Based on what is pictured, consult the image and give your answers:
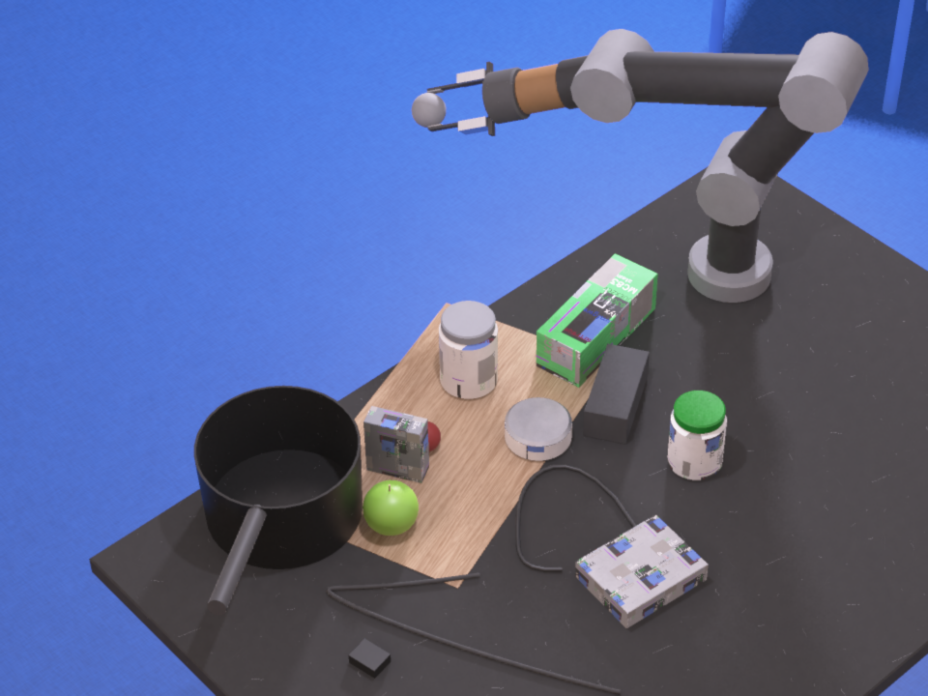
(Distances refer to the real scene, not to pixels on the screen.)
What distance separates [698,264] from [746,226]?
0.334ft

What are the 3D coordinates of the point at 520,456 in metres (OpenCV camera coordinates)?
(0.071, 0.137, 2.642)

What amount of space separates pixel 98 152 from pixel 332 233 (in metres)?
0.552

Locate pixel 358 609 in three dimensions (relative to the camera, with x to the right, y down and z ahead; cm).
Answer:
(-12.5, 30.8, 247.5)

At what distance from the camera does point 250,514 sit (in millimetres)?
2432

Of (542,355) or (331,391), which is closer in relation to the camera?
(542,355)

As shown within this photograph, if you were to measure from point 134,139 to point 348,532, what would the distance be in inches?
76.96

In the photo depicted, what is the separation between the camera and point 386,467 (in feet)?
8.591

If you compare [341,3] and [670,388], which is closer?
[670,388]

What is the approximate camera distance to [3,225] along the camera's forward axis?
4.123 m

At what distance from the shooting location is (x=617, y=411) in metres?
2.639

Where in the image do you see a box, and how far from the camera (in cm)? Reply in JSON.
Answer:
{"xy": [396, 444], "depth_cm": 258.1}

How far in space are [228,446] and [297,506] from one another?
20.0cm

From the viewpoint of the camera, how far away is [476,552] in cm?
253.9

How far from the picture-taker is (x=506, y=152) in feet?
13.990

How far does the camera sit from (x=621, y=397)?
8.712ft

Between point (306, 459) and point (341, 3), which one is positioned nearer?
point (306, 459)

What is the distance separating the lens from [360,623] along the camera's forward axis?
2.465 meters
